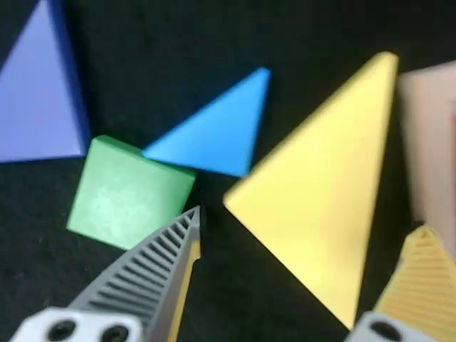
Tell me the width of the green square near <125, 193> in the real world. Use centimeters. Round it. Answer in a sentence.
In reality, the green square near <125, 193> is 3 centimeters wide.

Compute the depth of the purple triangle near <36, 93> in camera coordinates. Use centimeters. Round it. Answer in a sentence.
From the lens, the purple triangle near <36, 93> is about 10 centimeters away.

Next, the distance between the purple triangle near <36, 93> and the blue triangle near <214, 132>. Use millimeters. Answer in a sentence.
The real-world distance between the purple triangle near <36, 93> and the blue triangle near <214, 132> is approximately 55 millimeters.

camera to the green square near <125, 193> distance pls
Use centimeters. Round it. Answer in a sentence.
The estimated depth of the green square near <125, 193> from the camera is 11 centimeters.

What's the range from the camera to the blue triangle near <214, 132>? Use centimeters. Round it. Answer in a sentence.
The blue triangle near <214, 132> lies at roughly 10 centimeters from the camera.

